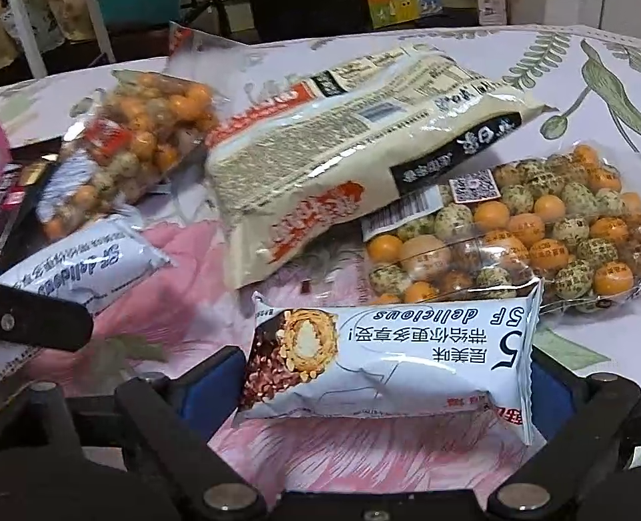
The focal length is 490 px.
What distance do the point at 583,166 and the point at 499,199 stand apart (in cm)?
4.8

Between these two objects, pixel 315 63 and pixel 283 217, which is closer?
pixel 283 217

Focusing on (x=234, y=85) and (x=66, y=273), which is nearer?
(x=66, y=273)

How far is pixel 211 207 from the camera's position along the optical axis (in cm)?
28.2

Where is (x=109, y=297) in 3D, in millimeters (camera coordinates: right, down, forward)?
(-99, 18, 219)

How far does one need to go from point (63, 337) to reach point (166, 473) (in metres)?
0.141

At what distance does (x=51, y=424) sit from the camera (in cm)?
7.7

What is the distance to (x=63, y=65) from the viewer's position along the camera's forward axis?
150.4 centimetres

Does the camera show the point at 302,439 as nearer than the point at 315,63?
Yes

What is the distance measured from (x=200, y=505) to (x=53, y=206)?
0.260m

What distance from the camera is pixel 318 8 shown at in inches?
56.61

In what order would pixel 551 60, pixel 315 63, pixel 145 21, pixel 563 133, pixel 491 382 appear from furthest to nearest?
pixel 145 21 > pixel 315 63 > pixel 551 60 > pixel 563 133 > pixel 491 382

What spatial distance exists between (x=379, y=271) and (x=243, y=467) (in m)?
0.096

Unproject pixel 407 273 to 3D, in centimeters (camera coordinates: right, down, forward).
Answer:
(3.5, 0.5, 19.8)

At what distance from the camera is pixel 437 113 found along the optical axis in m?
0.196

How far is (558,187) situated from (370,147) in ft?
0.275

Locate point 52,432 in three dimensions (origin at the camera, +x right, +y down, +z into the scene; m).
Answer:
(-0.048, 0.030, 0.075)

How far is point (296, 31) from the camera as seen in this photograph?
150.0cm

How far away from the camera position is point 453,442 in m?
0.159

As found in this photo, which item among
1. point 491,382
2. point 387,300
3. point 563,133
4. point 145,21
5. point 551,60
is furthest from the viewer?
point 145,21

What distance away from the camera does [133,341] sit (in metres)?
0.218

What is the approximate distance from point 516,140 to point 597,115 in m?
0.066

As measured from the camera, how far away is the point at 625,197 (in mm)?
188
